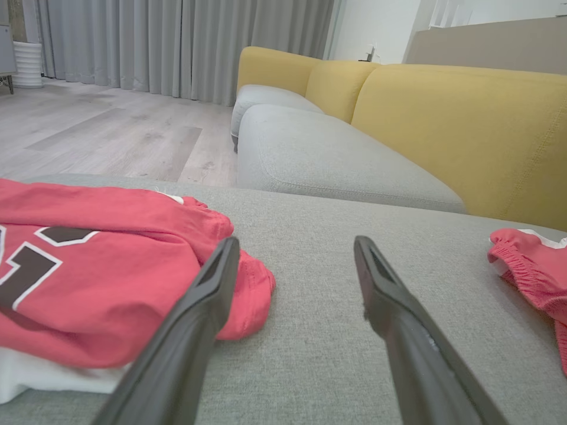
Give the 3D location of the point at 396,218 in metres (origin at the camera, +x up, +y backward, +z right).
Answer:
(-0.008, -0.416, 0.166)

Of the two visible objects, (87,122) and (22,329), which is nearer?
(22,329)

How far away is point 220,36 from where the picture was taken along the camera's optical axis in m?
3.227

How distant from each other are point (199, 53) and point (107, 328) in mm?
3713

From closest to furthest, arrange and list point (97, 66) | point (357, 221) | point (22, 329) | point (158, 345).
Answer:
point (158, 345), point (22, 329), point (357, 221), point (97, 66)

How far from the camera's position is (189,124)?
235.6cm

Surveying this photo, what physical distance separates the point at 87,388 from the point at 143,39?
3817 millimetres

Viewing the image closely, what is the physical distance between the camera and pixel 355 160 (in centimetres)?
75.5

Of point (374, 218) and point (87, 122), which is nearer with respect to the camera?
point (374, 218)

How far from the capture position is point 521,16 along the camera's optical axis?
126.5cm

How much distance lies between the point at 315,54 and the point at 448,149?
10.027 ft

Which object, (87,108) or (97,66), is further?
(97,66)

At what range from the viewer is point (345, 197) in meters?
0.647

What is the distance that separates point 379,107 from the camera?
135.2 cm

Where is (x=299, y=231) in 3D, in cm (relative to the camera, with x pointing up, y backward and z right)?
(-2.2, -33.0, 1.9)

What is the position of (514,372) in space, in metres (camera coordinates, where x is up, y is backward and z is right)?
(-0.122, -0.200, 0.175)

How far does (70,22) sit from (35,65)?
2.690ft

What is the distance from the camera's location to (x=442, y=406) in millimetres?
50

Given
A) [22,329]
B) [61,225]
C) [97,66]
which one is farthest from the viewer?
[97,66]

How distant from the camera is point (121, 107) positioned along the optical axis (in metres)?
2.448

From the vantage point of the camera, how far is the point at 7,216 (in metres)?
0.180

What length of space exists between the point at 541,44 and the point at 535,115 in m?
0.542

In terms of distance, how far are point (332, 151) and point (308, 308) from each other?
617mm
